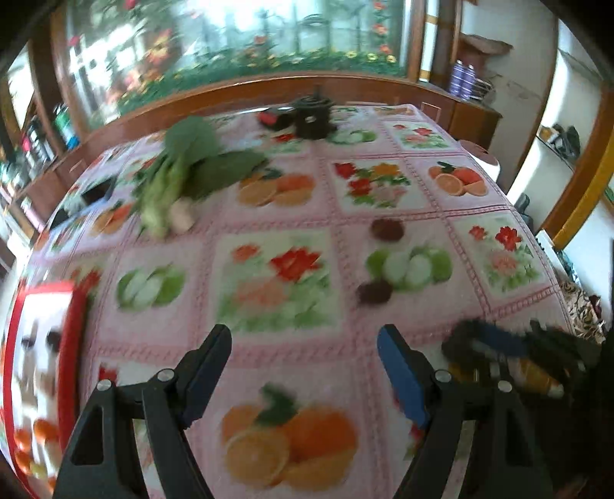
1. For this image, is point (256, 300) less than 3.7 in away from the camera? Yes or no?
No.
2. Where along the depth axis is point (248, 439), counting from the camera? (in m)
Roughly 0.119 m.
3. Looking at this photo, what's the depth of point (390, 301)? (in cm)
Roughly 17.5 cm.
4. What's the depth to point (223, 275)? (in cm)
Roughly 19.1 cm.
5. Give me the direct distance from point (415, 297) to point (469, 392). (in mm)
Roughly 119 mm.
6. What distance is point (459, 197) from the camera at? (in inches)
Roughly 9.3 in.
